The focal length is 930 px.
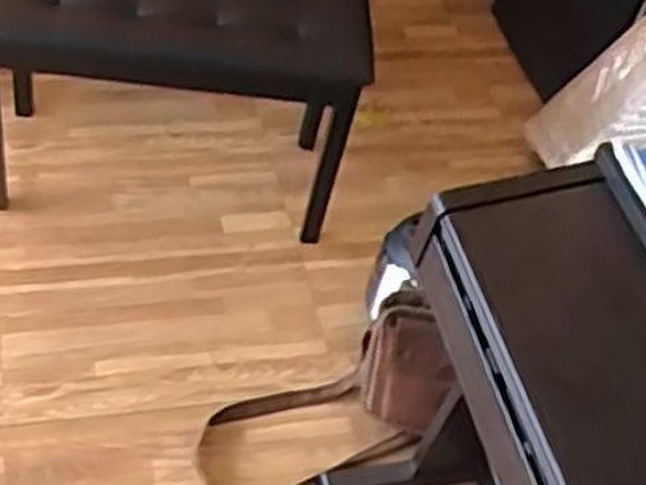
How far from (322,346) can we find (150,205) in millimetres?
474

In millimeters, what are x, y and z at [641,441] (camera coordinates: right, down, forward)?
(293, 184, 928)

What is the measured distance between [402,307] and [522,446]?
0.72 metres

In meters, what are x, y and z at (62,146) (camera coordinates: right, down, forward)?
(-0.573, -0.210, 2.000)

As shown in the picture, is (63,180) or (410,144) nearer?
(63,180)

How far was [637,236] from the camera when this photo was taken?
97.6cm

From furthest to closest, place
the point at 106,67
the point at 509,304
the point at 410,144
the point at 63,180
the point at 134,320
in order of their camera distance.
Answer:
the point at 410,144 > the point at 63,180 > the point at 134,320 > the point at 106,67 > the point at 509,304

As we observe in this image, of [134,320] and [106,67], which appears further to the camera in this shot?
[134,320]

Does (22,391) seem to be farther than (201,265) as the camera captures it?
No

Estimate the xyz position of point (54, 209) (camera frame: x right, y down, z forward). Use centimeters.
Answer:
(-54.7, -6.6, 185.9)

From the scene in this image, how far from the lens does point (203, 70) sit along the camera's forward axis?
5.192ft

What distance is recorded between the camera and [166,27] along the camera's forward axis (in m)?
1.60

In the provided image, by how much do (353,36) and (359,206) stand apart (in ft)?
1.79

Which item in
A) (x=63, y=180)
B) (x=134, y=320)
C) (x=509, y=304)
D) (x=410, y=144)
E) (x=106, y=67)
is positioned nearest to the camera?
(x=509, y=304)

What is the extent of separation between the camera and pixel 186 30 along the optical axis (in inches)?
63.68

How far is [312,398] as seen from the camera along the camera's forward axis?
67.22 inches

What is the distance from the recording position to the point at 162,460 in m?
1.56

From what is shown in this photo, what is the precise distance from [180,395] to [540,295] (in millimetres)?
838

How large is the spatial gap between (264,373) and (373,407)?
7.97 inches

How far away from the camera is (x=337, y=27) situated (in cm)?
161.2

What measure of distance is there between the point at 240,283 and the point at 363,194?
407mm

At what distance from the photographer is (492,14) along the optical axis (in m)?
2.63

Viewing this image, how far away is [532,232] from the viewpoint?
1.02 m
